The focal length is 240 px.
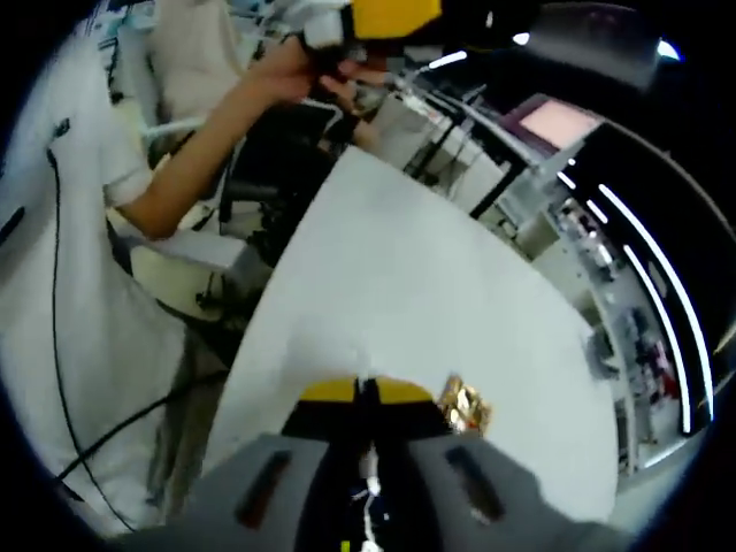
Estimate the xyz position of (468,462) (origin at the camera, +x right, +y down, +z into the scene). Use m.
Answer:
(0.029, 0.053, 0.048)

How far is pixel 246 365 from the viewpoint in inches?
4.41

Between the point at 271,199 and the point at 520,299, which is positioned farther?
the point at 271,199

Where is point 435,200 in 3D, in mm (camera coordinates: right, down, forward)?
(117, -124, 386)

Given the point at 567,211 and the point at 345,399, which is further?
the point at 567,211

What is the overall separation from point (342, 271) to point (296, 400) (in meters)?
0.10

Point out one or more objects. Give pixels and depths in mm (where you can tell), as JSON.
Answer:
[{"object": "dangling cable", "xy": [60, 380]}, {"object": "table", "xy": [403, 288], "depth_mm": 211}]

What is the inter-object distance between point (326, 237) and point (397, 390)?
139 millimetres

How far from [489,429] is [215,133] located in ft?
1.34

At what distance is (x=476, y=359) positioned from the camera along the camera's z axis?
207 millimetres

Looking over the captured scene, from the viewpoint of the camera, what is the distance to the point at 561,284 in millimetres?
1966

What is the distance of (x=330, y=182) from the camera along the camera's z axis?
0.845ft

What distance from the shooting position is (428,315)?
0.681 feet

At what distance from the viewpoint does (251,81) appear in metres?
0.17

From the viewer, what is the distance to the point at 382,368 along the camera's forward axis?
0.15 metres

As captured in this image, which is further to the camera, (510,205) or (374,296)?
(510,205)

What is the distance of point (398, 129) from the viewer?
1447 millimetres

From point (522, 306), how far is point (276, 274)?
1.223ft
